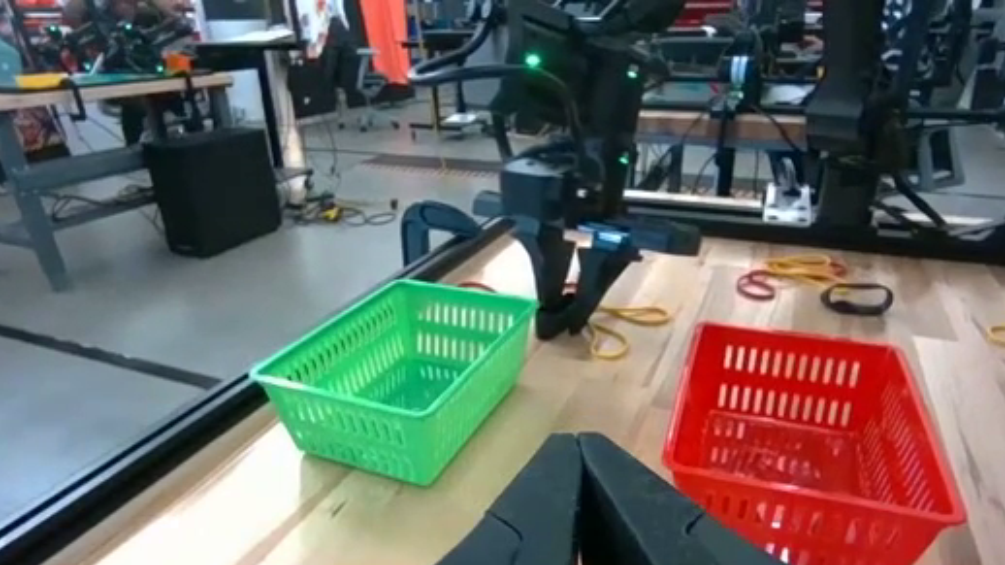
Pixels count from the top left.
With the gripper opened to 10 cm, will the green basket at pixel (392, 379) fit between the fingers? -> No
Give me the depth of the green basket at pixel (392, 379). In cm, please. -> About 43.6 cm.
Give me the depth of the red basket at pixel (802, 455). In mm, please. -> 357 mm, roughly.
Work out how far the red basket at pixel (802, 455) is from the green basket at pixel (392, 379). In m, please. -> It's about 0.265 m.
